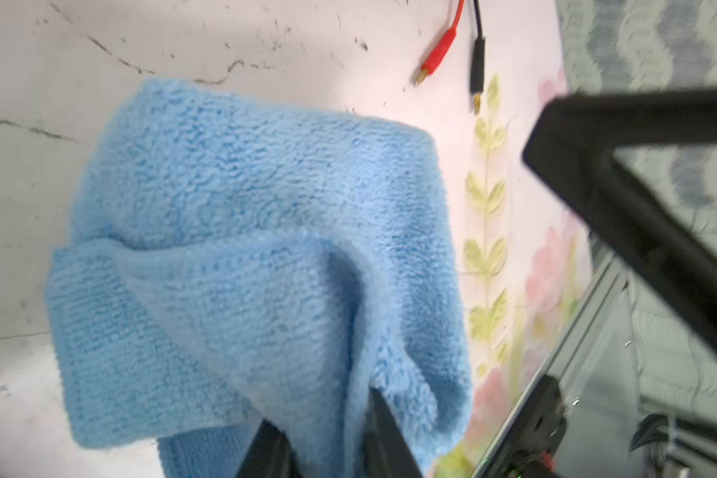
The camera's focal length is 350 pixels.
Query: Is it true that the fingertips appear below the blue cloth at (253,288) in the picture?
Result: yes
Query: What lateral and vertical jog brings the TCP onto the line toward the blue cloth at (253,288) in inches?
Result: left 0.6, up 1.6
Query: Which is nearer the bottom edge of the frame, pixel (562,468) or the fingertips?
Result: pixel (562,468)
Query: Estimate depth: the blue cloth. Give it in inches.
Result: 2.9
